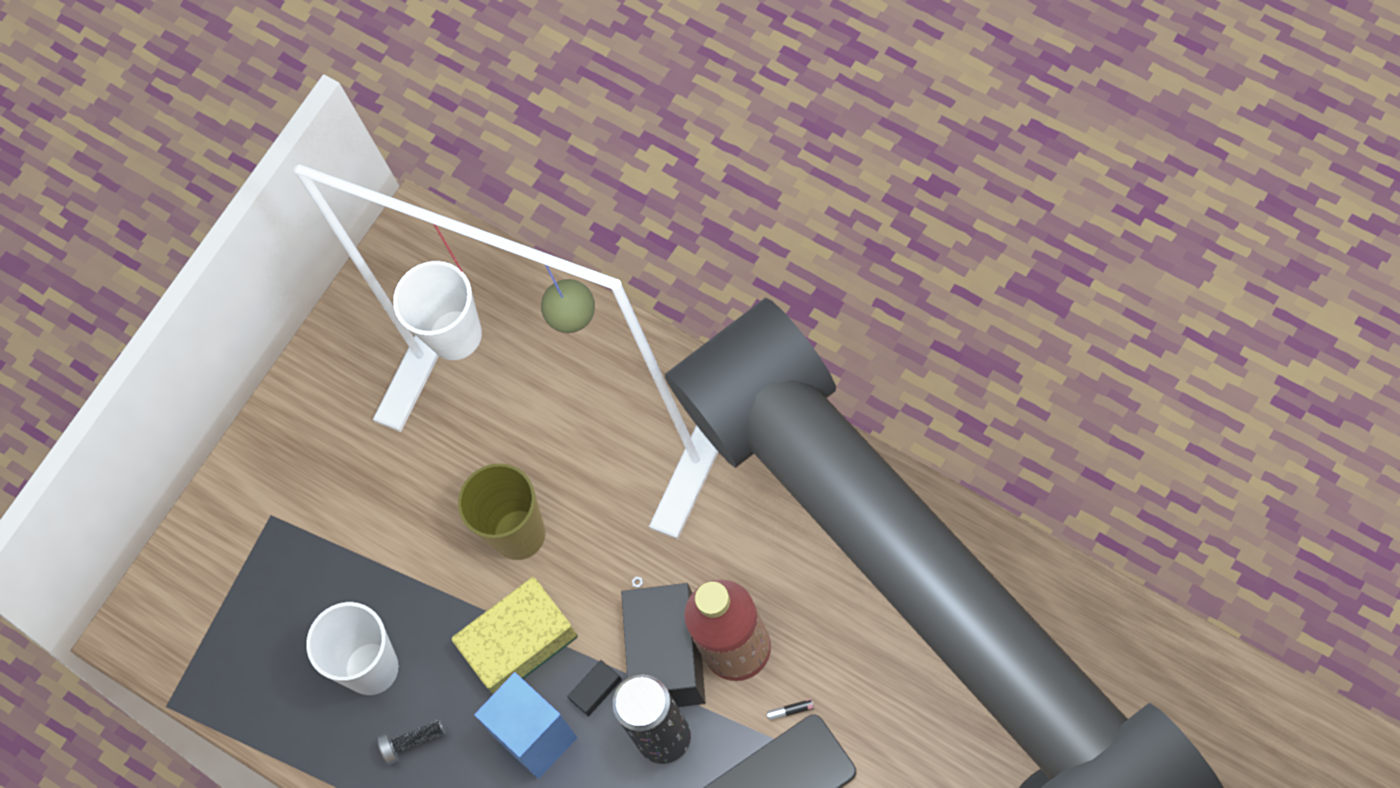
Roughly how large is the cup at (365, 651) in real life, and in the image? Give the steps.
Physical span ≈ 9.2 cm
Edge pixels: (312, 624), (397, 667)
Span in the image = √((397 − 312)² + (667 − 624)²) = 95 px
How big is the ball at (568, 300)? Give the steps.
Physical span ≈ 4.7 cm
Edge pixels: (568, 279), (568, 332)
Span in the image = 332 − 279 = 53 px
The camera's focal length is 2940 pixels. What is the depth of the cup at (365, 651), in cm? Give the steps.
Depth = focal length × physical span / span in the image = 2940 × 9.2 / 95 = 284.7 cm
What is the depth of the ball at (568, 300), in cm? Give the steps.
Depth = focal length × physical span / span in the image = 2940 × 4.7 / 53 = 260.7 cm
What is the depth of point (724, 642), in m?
2.715
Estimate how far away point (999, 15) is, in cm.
403.5
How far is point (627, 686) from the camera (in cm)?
269.9
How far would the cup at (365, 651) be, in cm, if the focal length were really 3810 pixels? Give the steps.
Depth = focal length × physical span / span in the image = 3810 × 9.2 / 95 = 369.0 cm
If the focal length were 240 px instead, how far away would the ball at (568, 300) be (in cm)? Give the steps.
Depth = focal length × physical span / span in the image = 240 × 4.7 / 53 = 21.3 cm
